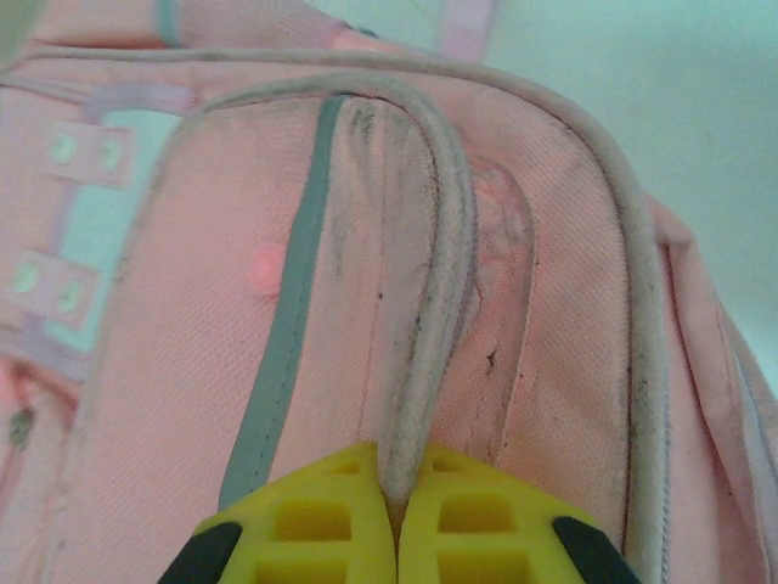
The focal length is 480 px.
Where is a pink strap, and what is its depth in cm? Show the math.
Position in the image: (468, 17)
Edges: (443, 22), (489, 32)
Size in pixels = √((489 − 443)² + (32 − 22)²) = 47 px
Actual size ≈ 2.7 cm
Depth = focal length × actual size / size in pixels = 480 × 2.7 / 47 = 27.6 cm
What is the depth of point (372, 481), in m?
0.075
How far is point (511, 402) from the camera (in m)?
0.100
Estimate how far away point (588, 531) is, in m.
0.060
